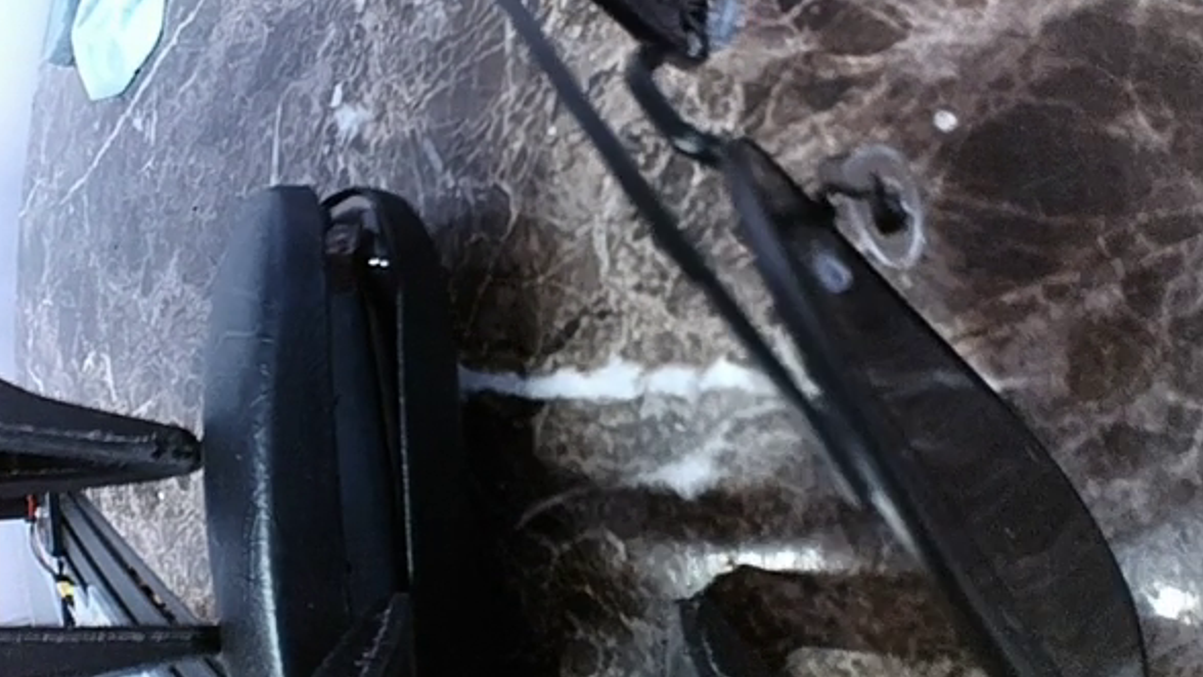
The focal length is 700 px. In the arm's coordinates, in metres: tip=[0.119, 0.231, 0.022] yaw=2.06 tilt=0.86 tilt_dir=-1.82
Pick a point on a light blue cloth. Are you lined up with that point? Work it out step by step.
Light blue cloth: at (121, 7)
Spot straight below the gripper: (606, 599)
Error right in the picture ≈ -0.279 m
Error up in the picture ≈ 0.206 m
Picture right, in the arm's axes = (cos(yaw), sin(yaw)) = (cos(2.06), sin(2.06)) = (-0.470, 0.883)
Picture up, in the arm's axes = (-sin(yaw), cos(yaw)) = (-0.883, -0.470)
Move = error right · picture right + error up · picture up = -0.279 · (-0.470, 0.883) + 0.206 · (-0.883, -0.470) = (-0.051, -0.343) m
New position = tip + move = (0.119, 0.231) + (-0.051, -0.343) = (0.068, -0.112) m
Distance to move = √((-0.051)² + (-0.343)²) = 0.347 m
Lined up (within 0.02 m)? 0.347 ≥ 0.02, so no
